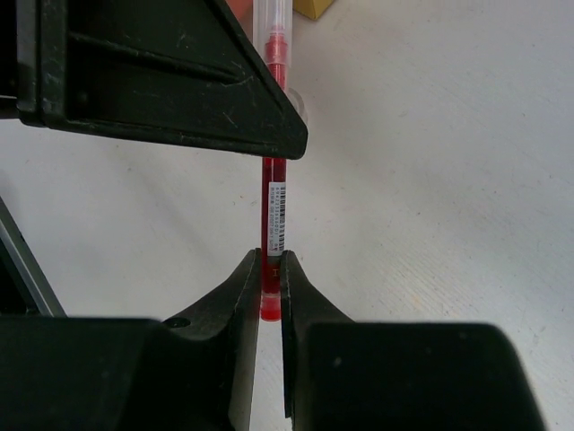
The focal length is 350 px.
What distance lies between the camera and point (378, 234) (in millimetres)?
282

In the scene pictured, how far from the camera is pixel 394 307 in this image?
0.869 feet

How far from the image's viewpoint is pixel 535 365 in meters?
0.233

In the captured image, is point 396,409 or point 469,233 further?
point 469,233

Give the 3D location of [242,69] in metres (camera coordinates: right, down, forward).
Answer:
(-0.014, -0.048, 0.110)

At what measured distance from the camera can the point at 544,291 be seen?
0.244 m

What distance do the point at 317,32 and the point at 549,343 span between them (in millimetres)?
328

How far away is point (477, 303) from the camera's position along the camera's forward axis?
252 mm

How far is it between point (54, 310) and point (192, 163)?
195 millimetres

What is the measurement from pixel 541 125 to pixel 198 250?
301 mm

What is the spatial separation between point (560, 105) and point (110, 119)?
0.323 m

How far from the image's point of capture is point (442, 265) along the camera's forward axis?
0.867 ft

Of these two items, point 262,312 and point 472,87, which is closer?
point 262,312

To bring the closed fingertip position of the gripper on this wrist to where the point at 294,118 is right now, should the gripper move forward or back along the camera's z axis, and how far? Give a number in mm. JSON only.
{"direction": "back", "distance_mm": 27}

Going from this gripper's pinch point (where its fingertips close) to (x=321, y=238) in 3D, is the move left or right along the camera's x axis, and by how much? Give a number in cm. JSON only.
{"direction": "right", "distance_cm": 3.5}

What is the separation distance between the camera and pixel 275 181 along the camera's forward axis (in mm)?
137

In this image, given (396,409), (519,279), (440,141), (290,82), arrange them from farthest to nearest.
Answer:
1. (290,82)
2. (440,141)
3. (519,279)
4. (396,409)

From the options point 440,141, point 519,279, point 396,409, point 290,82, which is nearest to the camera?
point 396,409

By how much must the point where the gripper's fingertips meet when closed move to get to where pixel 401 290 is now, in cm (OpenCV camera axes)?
(9.3, 3.6, 11.7)

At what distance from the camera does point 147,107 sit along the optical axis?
0.335 ft

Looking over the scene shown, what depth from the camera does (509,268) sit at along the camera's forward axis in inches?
9.95

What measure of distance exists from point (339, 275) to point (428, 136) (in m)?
0.138

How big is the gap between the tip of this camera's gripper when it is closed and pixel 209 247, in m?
0.177

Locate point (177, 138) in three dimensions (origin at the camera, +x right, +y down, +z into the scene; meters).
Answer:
(-0.032, -0.024, 0.103)

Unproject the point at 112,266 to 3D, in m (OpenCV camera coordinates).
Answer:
(-0.167, 0.043, 0.334)

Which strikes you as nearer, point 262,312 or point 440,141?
point 262,312

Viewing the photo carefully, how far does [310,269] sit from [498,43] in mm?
252
